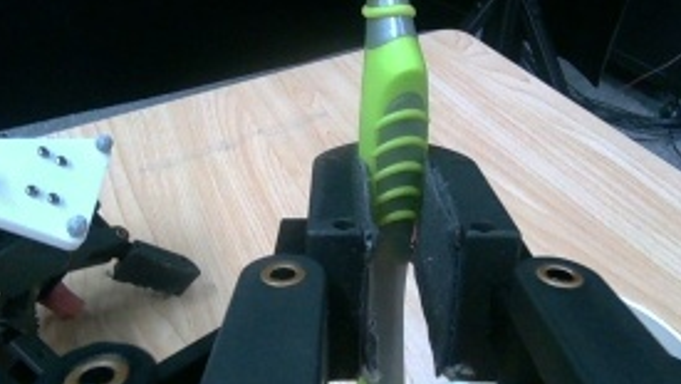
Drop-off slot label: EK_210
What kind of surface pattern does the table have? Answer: The table has a light wood-grain pattern.
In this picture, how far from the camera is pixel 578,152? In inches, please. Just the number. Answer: 16
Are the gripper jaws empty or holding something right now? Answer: The jaws are closed around a green and grey handle.
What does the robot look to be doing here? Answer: It seems to be picking up or moving a handheld item above a table.
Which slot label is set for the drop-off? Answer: The drop-off slot label is EK_210.
